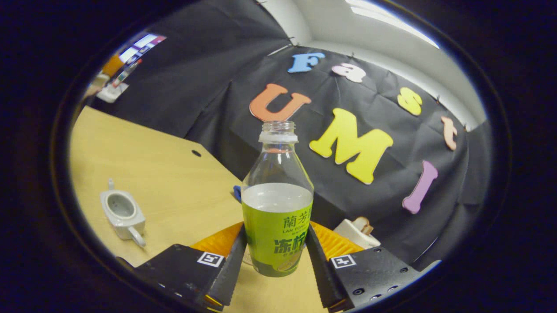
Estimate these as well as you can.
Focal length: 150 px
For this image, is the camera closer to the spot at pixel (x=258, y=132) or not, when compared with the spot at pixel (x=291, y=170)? no
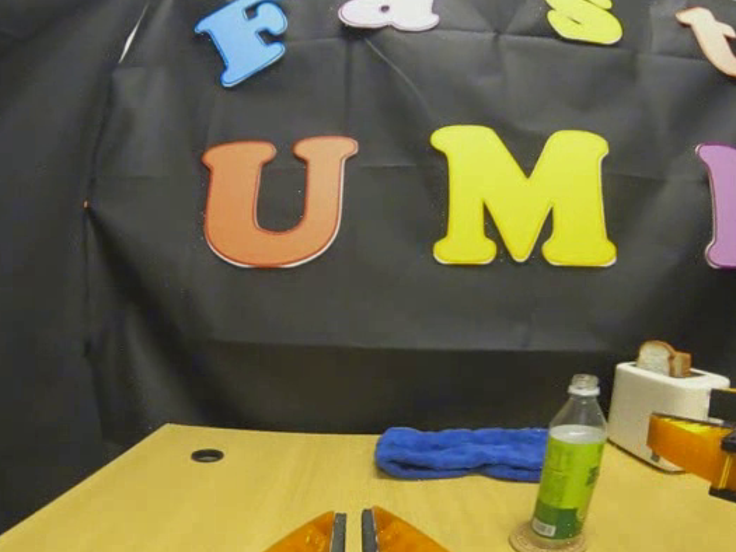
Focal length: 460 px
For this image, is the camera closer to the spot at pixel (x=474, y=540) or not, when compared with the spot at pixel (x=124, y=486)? yes
